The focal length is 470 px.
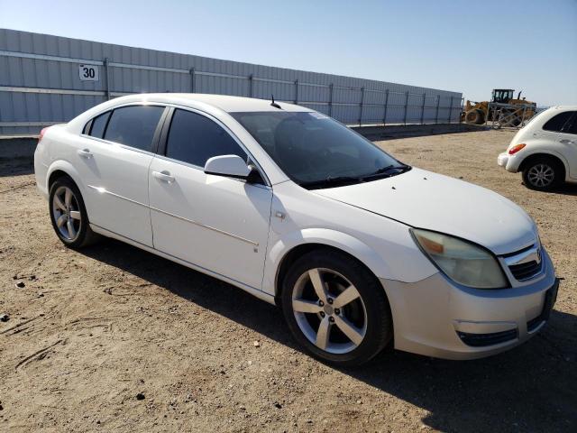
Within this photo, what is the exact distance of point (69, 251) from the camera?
4727 mm

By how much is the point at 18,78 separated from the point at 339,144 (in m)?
11.3

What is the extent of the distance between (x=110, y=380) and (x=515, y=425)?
2.27 metres

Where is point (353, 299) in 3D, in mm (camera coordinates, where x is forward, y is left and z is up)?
(2777, -385, -486)

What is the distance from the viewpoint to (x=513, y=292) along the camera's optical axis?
2.63 metres

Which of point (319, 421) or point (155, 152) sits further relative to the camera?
point (155, 152)

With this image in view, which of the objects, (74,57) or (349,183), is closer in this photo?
(349,183)

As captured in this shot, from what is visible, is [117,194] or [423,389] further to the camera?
[117,194]

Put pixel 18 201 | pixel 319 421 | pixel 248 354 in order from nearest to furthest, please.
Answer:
pixel 319 421
pixel 248 354
pixel 18 201

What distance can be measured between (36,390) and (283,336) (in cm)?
155

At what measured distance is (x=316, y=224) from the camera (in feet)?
9.40

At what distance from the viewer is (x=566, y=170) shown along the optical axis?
8.85 meters

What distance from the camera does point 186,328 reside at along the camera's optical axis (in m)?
3.37

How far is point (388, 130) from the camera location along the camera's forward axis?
1053 inches

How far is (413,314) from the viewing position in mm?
2607

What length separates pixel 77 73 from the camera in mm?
13203

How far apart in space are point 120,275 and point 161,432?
2.12m

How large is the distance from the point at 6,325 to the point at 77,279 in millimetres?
827

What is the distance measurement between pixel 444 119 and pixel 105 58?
29611 mm

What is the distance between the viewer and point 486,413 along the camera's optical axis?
2.62 meters

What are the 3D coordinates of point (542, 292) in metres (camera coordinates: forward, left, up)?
(2.79, -1.51, -0.45)

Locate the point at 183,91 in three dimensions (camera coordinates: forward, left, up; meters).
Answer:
(16.45, 3.67, 4.36)

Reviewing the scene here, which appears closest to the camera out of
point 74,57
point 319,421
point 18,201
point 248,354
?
point 319,421
